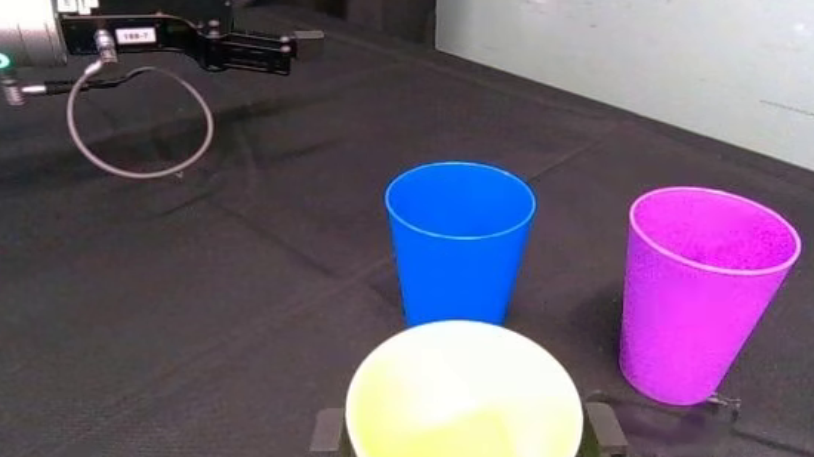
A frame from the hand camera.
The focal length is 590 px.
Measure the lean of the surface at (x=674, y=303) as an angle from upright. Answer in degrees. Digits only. 7
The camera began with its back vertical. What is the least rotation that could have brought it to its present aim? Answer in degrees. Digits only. 34
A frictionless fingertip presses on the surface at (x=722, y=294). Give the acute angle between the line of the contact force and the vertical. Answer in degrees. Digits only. 83
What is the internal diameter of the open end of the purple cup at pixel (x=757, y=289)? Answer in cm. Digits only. 6.0
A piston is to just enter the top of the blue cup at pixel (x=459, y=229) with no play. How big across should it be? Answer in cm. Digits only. 6.3
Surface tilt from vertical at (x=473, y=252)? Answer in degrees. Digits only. 7
